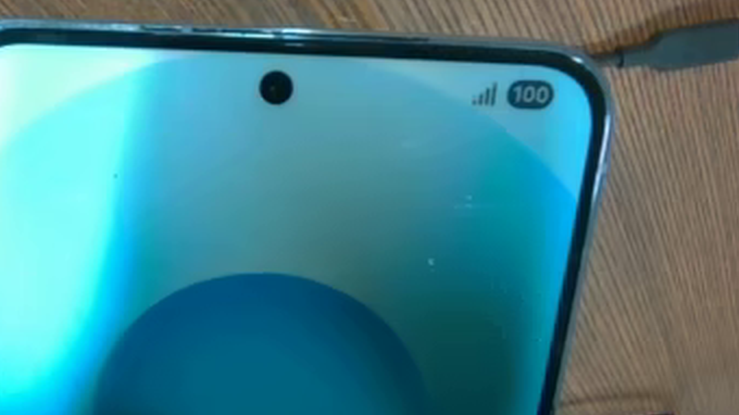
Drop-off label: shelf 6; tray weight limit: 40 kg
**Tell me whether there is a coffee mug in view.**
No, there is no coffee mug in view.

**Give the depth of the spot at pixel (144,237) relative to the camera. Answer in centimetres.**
approximately 7.1 cm

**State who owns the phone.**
I can't tell from a photo who owns the phone.

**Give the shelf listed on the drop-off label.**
Shelf 6

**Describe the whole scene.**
The upper part of a phone lies on a brown, wood-grained surface with its screen lit up. The screen shows blue and teal curved shapes, with a round camera hole near the top and status icons in the corner. A thin dark grey object pokes in from the right, next to the phone's corner.

